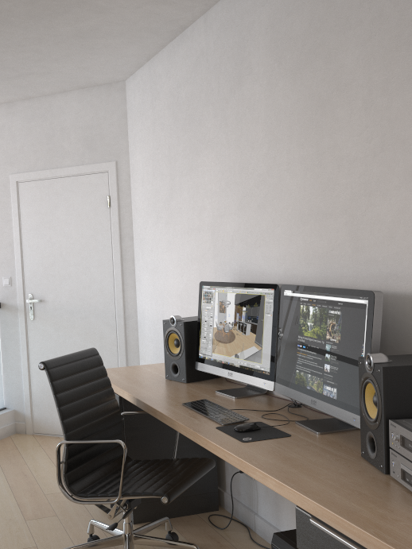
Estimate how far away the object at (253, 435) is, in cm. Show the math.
Edge pixels: (216, 427), (290, 435)
Physical size ≈ 28.1 cm
Size in pixels = sqrt((290 - 216)^2 + (435 - 427)^2) = 74 px
Focal length ≈ 710 px
Depth = focal length * physical size / size in pixels = 710 * 28.1 / 74 = 269.6 cm
